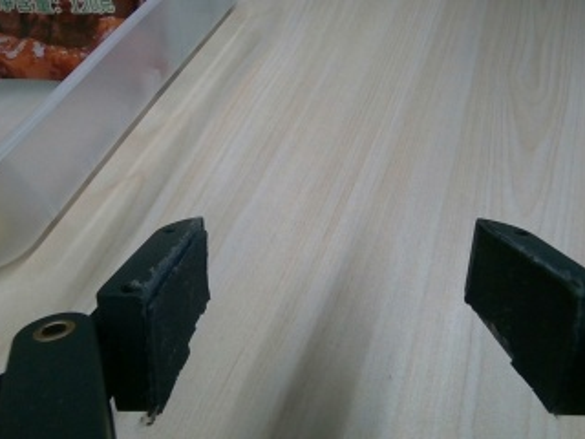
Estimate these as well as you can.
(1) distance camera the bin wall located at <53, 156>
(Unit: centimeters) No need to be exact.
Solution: 14
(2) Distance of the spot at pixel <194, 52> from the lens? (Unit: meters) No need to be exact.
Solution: 0.22
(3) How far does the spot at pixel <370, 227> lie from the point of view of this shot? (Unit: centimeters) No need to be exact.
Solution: 17
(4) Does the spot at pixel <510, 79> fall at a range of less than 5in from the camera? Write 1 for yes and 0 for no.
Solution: 0
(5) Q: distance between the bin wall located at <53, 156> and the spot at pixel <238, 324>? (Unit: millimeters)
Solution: 87
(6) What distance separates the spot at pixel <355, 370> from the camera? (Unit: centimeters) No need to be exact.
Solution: 14
